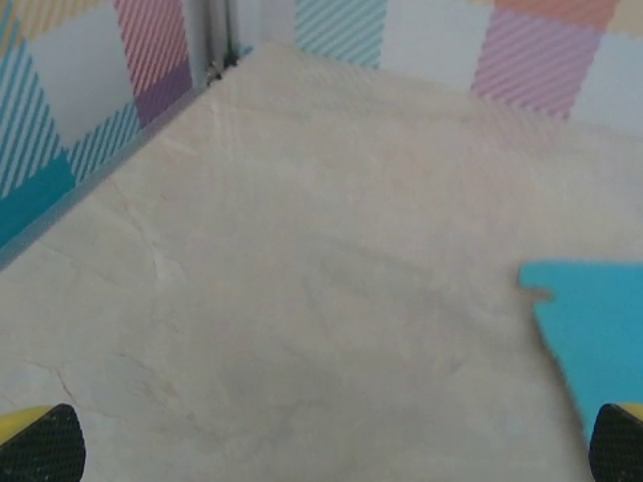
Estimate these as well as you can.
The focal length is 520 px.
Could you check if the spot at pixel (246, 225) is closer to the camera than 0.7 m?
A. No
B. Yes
B. Yes
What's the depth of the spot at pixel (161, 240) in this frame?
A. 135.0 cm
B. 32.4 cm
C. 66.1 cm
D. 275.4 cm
B. 32.4 cm
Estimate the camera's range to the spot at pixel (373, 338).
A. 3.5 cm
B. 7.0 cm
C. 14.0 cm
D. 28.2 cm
D. 28.2 cm
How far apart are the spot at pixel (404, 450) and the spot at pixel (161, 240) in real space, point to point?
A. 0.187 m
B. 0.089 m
A. 0.187 m
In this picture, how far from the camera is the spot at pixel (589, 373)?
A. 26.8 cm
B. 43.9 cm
A. 26.8 cm
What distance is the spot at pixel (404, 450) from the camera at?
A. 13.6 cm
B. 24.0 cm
B. 24.0 cm
